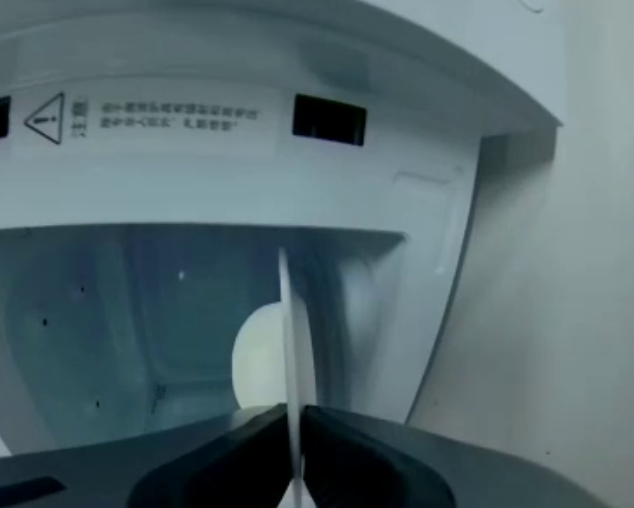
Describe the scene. A pale, curved machine or appliance has a recessed compartment and a panel with a warning triangle and Chinese text. In front of the compartment are a thin white piece seen nearly edge-on and a rounded white shape, with dark gripper fingers at the bottom of the view. A plain pale surface is on the right.
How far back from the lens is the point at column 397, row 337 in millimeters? Around 120 mm.
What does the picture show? A gripper with dark fingers is in front of the open recess of a pale appliance that carries a warning label.
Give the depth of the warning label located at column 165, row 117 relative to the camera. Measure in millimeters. That's 59 mm.
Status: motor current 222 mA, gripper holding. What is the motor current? The motor current is 222 mA.
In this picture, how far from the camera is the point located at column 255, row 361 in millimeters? It's about 132 mm away.
